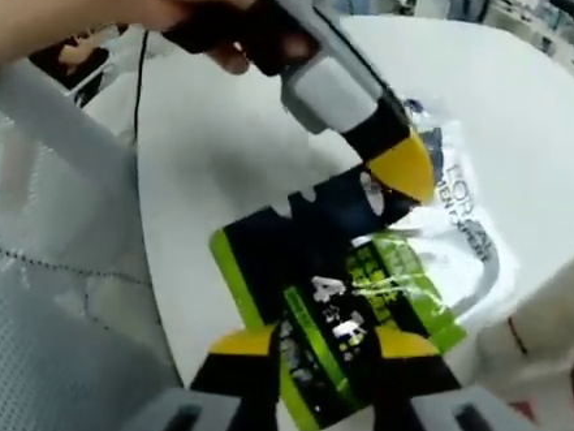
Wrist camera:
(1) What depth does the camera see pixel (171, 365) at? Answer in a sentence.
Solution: It's 12.0 centimeters away.
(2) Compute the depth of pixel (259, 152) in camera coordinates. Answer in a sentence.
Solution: I'd estimate 20.1 centimeters.
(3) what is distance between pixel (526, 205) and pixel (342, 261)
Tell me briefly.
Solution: Around 16.2 centimeters, point to point.
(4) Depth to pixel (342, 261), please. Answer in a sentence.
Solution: It's about 13.8 centimeters away.
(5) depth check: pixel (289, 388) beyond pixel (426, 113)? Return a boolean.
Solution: false
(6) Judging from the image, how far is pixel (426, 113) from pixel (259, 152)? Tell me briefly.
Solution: Roughly 16.2 centimeters in a straight line.
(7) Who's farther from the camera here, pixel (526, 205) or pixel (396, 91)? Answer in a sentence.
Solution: Pixel (396, 91) is further.
